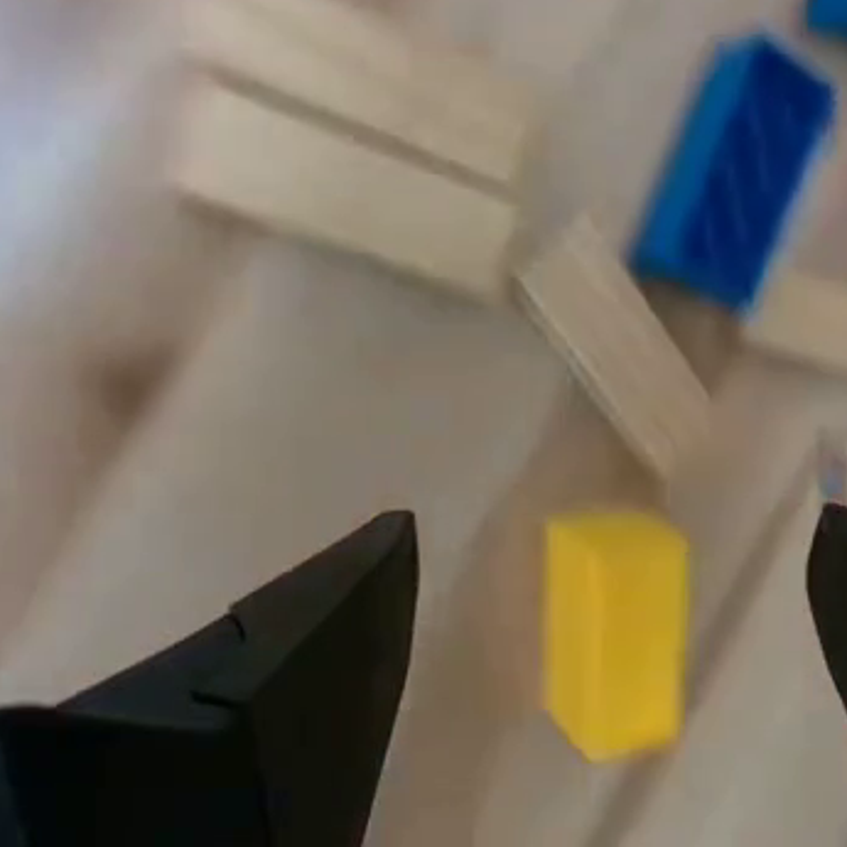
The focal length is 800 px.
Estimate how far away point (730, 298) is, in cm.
21.2
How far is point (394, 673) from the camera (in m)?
0.094
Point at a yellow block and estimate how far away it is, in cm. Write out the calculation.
Position in the image: (617, 551)
Opposite edges: (616, 514), (616, 757)
Apparent span = 757 − 514 = 243 px
Physical span ≈ 6.5 cm
Depth = focal length × physical span ÷ apparent span = 800 × 6.5 ÷ 243 = 21.4 cm
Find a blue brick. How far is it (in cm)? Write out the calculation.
Position in the image: (759, 121)
Opposite edges: (687, 285), (787, 55)
Apparent span = √((787 − 687)² + (285 − 55)²) = 251 px
Physical span ≈ 6.5 cm
Depth = focal length × physical span ÷ apparent span = 800 × 6.5 ÷ 251 = 20.7 cm
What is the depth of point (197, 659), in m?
0.066
